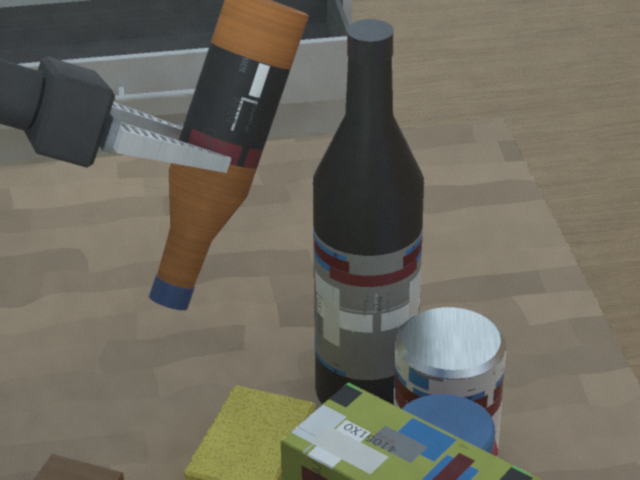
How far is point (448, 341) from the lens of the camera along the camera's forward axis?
105.9 centimetres

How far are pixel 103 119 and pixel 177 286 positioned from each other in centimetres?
14.4

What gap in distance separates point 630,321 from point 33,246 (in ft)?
5.24

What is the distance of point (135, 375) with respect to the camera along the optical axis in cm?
120.2

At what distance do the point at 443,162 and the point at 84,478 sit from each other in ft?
1.70

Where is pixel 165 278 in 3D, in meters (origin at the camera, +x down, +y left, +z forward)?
(0.028, 0.112, 1.148)

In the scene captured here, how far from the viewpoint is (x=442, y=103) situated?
332.6cm

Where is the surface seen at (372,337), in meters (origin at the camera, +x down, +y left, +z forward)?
(0.068, -0.037, 1.112)

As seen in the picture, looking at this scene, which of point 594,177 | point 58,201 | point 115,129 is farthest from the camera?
point 594,177

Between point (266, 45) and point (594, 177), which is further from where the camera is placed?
point (594, 177)

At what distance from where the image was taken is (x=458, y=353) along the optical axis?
1.05 m

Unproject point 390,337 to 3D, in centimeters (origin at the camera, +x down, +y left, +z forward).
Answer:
(6.9, -5.0, 111.6)

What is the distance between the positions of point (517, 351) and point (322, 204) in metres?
0.24

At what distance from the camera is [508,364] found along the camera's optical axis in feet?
3.97

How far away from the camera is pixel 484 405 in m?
1.06

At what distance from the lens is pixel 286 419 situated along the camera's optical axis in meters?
1.11

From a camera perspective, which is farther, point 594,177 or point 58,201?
point 594,177

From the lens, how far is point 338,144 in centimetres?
105.2

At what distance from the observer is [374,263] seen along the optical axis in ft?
3.52

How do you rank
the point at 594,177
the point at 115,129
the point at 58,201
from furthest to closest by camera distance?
the point at 594,177 → the point at 58,201 → the point at 115,129

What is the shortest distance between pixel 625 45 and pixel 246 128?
2.54 m

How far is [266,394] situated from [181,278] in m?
0.10

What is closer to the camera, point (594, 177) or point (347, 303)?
point (347, 303)
